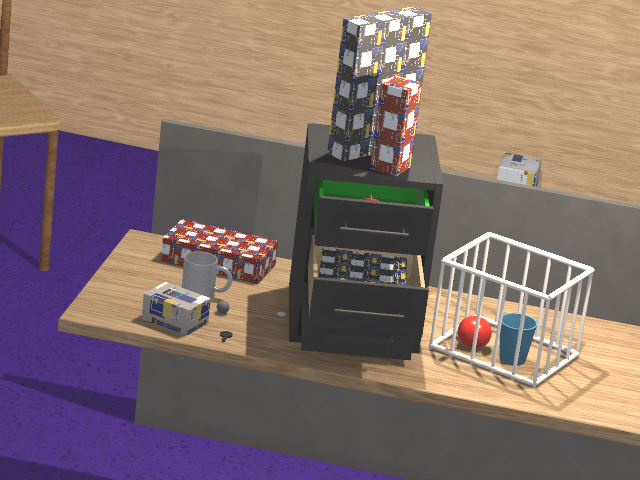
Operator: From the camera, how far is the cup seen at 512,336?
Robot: Roughly 4.78 metres.
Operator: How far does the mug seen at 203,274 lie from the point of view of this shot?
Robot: Roughly 4.90 metres.
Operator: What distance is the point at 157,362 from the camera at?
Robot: Roughly 5.65 metres.
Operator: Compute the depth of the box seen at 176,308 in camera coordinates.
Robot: Roughly 4.76 metres.
